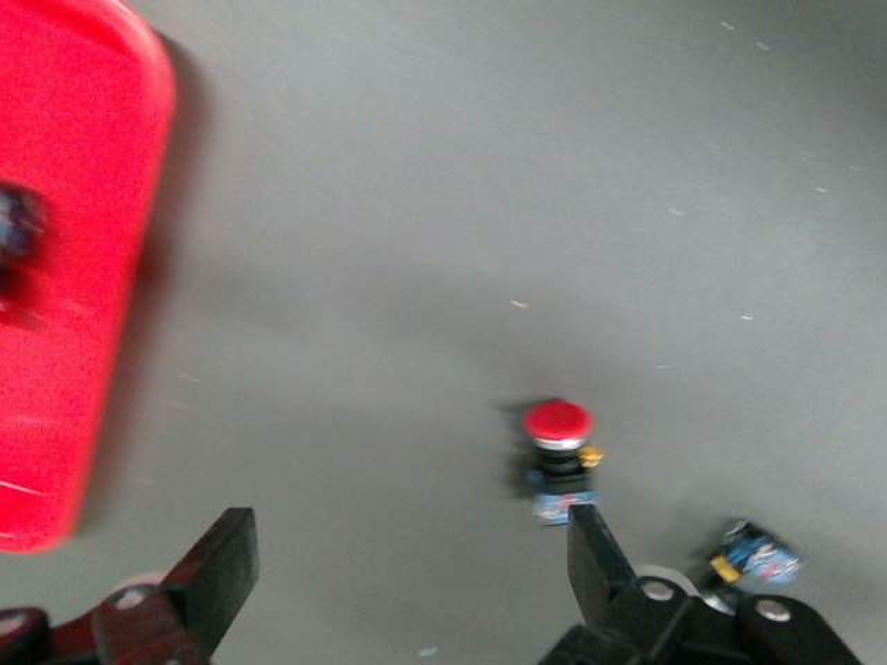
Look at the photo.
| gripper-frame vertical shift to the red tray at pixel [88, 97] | up: 17.7 cm |
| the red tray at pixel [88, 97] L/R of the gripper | left |
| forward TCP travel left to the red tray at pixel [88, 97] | 12.8 cm |
